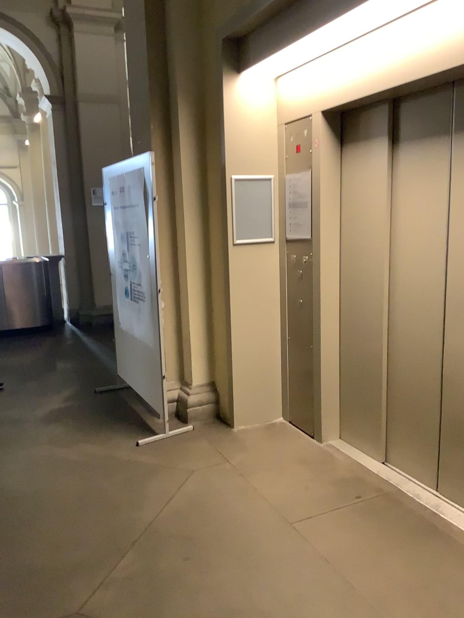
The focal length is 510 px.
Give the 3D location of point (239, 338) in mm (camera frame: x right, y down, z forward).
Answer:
(44, 217, 3621)

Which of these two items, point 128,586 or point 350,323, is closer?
point 128,586

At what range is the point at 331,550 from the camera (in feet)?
7.63

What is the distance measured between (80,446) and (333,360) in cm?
179

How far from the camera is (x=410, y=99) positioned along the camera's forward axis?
8.65 feet

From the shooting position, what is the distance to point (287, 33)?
2783mm

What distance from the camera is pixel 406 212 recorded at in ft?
9.02

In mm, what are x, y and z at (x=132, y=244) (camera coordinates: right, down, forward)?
(-737, -467, 3793)

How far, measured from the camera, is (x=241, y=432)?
3.67 m

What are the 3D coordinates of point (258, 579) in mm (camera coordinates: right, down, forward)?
(107, 1143, 2158)

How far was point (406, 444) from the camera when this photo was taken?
2.96 metres

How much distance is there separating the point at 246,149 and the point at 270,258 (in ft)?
2.50

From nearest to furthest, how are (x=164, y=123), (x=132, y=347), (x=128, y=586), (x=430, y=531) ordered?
(x=128, y=586) < (x=430, y=531) < (x=164, y=123) < (x=132, y=347)

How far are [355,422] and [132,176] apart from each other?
89.7 inches

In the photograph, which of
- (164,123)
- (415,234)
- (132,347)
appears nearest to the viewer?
(415,234)

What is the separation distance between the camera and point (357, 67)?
2723mm

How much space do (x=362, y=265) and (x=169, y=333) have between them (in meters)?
1.58

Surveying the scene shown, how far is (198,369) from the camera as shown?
13.0 ft

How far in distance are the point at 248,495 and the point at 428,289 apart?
1461mm

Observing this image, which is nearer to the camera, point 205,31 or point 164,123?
point 205,31

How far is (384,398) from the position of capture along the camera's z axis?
3070mm

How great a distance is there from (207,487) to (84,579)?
870mm

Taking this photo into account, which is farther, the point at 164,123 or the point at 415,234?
the point at 164,123
